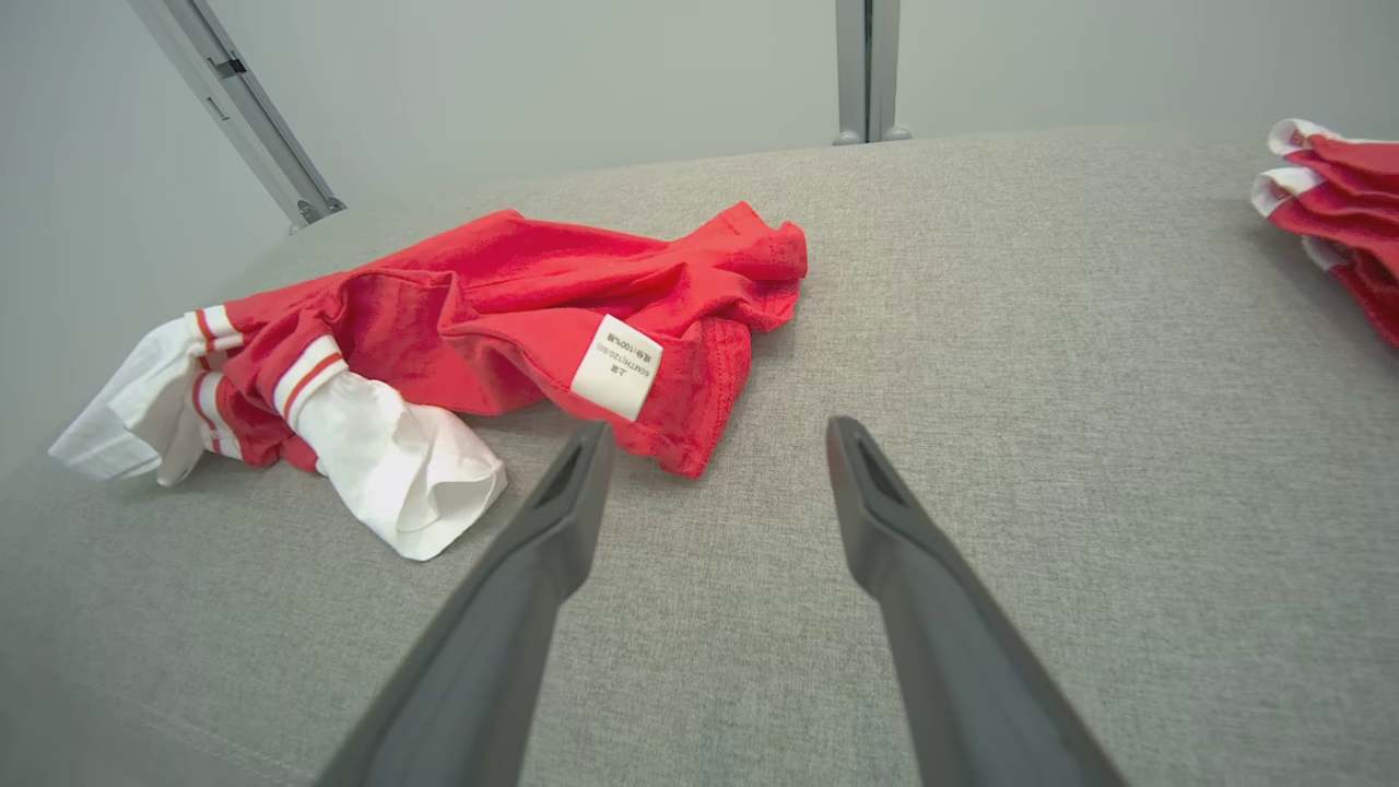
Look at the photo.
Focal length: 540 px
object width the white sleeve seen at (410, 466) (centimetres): 5.8
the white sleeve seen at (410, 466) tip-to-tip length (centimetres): 9.0
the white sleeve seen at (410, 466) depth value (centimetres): 23.7
